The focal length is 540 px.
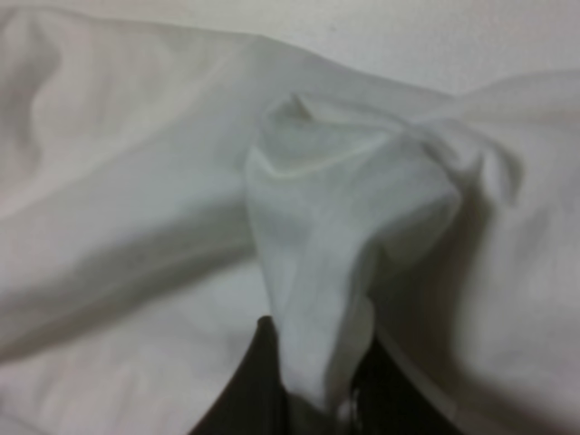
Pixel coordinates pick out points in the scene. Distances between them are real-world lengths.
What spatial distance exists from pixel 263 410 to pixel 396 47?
115 mm

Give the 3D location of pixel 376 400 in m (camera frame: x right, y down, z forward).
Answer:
(0.014, 0.028, 0.085)

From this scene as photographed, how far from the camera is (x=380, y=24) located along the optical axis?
0.16m

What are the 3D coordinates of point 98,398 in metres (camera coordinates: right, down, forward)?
(-0.075, 0.070, 0.218)

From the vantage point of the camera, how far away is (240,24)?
18.1 cm

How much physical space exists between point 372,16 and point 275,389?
0.12m

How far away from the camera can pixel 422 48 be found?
0.509ft

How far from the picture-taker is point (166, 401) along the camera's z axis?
0.21 m

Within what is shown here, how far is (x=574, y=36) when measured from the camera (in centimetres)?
14.1

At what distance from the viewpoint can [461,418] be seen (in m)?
0.16

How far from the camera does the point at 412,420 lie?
0.259 ft

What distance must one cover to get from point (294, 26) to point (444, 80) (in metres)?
0.05

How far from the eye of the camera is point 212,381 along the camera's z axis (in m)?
0.20

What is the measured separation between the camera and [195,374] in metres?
0.20

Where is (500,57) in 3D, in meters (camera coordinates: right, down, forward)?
(0.057, -0.044, 0.148)

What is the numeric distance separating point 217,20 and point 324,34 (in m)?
0.04
